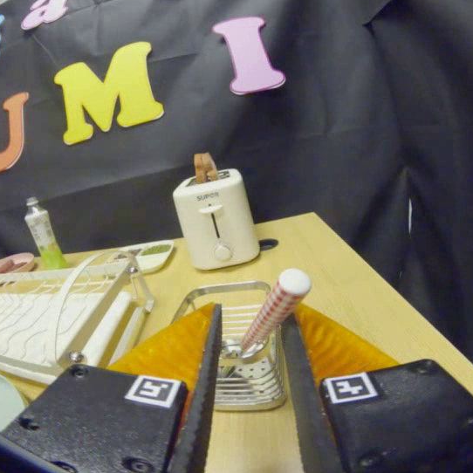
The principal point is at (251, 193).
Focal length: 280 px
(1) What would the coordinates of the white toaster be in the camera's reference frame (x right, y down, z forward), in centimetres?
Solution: (-6.4, 1.0, 43.8)
